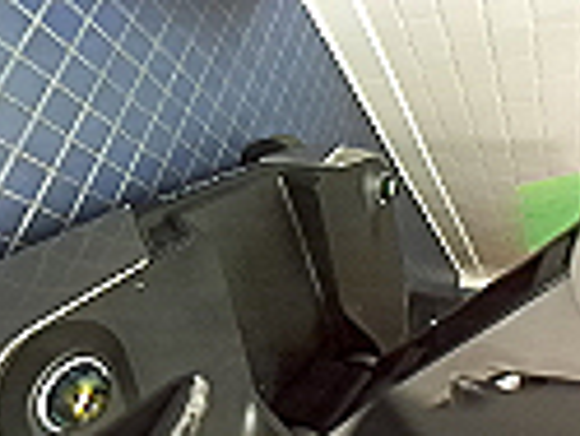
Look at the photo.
Let me check the distance from point (x=104, y=122) to point (x=118, y=20). Give it in centimetres. Roughly is fine. Number only.
Answer: 16
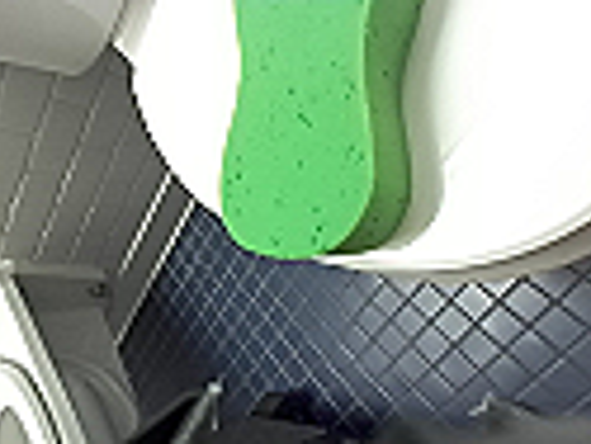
Let me check the distance from point (x=92, y=167) to point (x=153, y=281). Give it in centimetres. Roughly is fine. Number only.
Answer: 46
